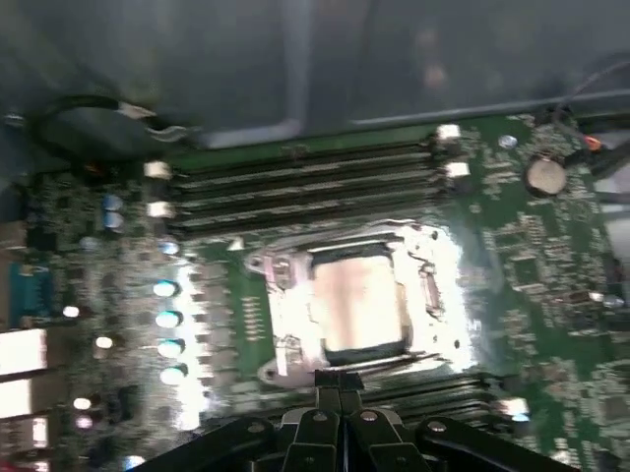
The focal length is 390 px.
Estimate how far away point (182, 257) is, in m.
0.201
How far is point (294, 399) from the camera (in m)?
0.190
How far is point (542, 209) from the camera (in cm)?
21.3
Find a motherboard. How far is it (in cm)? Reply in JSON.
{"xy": [434, 261], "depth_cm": 20.5}
